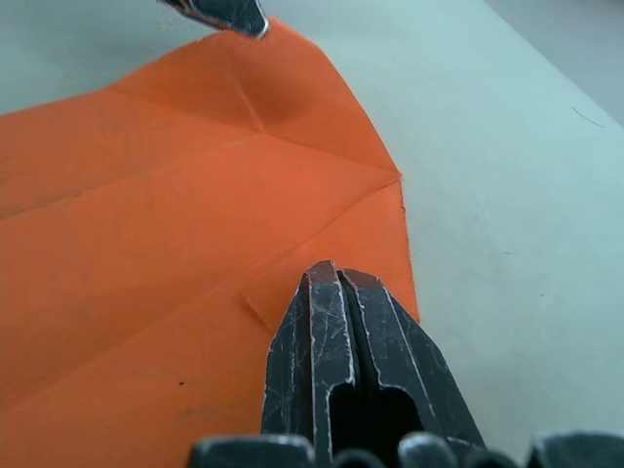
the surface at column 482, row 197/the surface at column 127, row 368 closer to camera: surface at column 127, row 368
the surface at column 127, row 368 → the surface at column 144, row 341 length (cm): 0.7
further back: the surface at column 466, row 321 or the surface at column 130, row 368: surface at column 466, row 321
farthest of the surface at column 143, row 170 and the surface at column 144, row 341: surface at column 143, row 170
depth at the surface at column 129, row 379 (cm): 8.8
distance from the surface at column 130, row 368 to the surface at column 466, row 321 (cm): 9.6
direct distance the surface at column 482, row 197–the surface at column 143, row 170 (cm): 12.8
